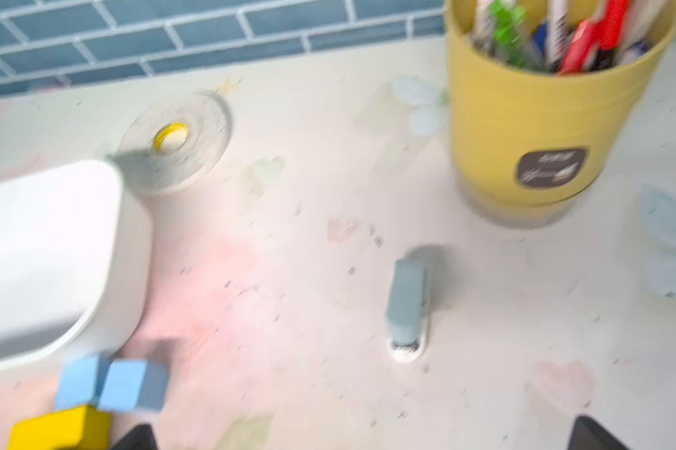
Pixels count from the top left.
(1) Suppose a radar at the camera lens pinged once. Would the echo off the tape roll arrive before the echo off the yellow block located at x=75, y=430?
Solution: No
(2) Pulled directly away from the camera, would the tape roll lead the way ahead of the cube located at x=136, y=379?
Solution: Yes
